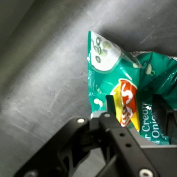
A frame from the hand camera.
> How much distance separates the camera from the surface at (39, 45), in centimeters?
21.0 cm
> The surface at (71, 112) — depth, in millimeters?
255 mm
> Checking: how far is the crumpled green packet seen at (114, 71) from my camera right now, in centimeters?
15.2 cm
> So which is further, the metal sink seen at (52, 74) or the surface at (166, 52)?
the metal sink seen at (52, 74)
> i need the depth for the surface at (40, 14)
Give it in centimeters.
18.9 cm
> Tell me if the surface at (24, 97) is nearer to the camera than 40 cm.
yes
